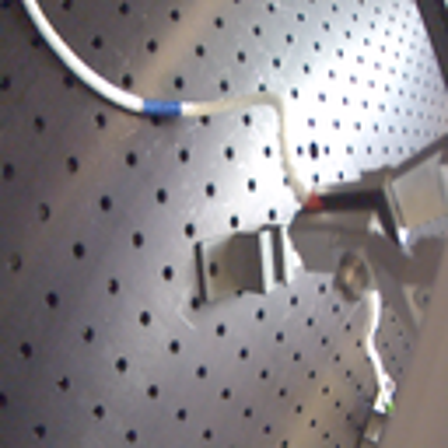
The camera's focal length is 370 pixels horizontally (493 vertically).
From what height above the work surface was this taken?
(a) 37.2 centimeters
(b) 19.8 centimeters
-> b
